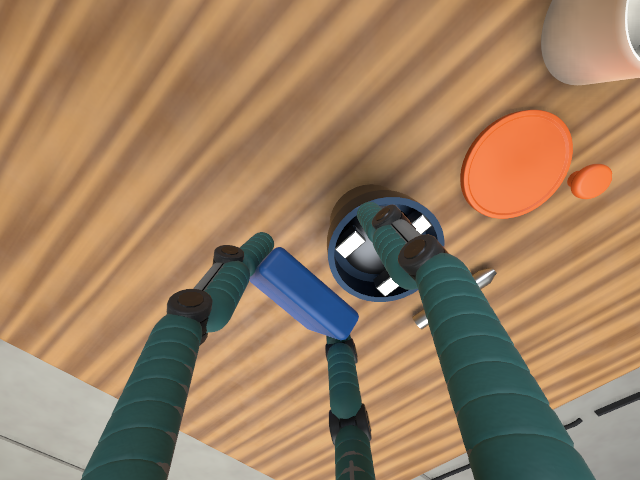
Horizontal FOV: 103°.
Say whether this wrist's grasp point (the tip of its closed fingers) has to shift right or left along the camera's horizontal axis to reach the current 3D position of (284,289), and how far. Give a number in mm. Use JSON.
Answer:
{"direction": "left", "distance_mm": 18}

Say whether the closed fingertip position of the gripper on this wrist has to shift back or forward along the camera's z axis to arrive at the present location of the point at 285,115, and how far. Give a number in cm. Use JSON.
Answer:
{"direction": "forward", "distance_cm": 11.6}

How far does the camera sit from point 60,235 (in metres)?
0.33

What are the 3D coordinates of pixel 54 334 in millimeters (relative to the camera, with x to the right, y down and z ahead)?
(-417, 148, 398)

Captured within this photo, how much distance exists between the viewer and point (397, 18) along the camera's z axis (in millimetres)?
250

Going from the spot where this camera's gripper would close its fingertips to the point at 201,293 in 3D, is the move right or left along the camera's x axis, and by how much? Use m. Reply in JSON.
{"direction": "left", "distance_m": 0.046}

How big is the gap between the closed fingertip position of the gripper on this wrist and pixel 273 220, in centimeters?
17.9

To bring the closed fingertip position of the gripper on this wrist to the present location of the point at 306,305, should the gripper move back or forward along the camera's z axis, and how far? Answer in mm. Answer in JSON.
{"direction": "back", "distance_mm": 39}

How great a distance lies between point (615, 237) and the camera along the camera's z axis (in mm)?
345

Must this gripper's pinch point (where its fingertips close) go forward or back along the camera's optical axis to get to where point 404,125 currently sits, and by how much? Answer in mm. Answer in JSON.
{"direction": "forward", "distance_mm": 121}

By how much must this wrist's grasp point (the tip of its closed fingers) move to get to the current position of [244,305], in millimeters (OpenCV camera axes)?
(-114, 83, 215)

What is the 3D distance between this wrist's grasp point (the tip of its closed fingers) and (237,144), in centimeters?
20.3

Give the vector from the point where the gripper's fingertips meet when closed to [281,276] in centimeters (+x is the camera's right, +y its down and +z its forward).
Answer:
(-2.0, 0.3, -4.1)

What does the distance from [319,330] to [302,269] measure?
1.71 inches

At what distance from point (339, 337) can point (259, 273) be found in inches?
2.08

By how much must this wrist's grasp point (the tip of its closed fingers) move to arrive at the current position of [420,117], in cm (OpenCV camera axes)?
(11.2, -15.3, 11.8)

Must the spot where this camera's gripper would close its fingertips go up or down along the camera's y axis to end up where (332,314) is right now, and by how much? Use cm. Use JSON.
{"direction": "down", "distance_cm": 2.3}

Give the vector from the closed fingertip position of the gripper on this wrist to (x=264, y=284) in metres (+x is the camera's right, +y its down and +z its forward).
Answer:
(-0.032, 0.010, -0.023)

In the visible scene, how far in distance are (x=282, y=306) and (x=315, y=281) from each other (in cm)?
4.9

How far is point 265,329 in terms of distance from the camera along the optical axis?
0.40 metres
